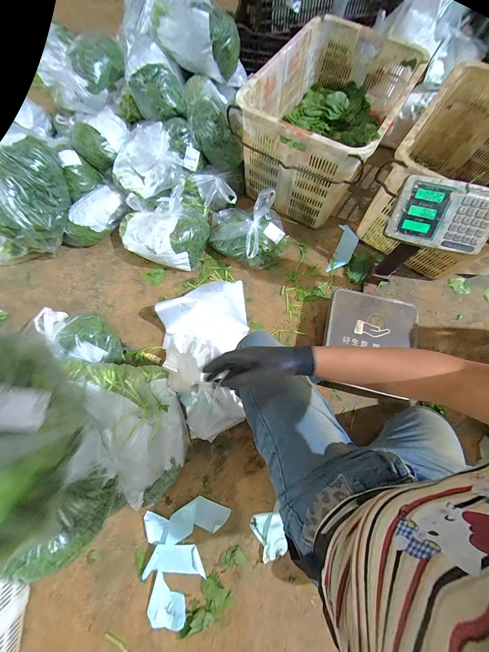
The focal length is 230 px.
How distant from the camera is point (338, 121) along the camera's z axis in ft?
3.94

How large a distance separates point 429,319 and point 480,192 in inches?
20.62

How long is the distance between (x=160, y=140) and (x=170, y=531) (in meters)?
1.34

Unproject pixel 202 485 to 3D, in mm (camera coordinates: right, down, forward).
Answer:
(-132, 506, 714)

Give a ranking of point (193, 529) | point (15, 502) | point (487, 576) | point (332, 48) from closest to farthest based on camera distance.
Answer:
point (487, 576), point (15, 502), point (193, 529), point (332, 48)

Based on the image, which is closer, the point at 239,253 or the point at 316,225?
the point at 239,253

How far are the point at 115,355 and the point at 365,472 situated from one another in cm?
76.4

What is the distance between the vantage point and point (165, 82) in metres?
0.84

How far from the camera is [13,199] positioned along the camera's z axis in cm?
79.4

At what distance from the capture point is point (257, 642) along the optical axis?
62.0cm

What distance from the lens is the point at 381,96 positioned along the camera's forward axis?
1.26 metres

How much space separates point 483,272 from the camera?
1013mm

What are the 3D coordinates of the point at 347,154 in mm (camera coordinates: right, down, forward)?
(312, -520, 685)

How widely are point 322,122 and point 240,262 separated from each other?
92.1cm

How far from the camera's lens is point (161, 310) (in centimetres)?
79.6

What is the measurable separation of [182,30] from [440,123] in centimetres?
128.7

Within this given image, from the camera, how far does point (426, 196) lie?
57.4cm

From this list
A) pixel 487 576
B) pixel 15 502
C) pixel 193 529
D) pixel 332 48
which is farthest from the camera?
pixel 332 48

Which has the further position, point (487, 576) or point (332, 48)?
point (332, 48)

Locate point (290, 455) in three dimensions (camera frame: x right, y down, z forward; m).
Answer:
(0.090, 0.253, 0.441)

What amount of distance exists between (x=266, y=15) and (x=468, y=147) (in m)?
1.44

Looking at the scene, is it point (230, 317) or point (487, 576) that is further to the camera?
point (230, 317)

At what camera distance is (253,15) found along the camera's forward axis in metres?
1.48
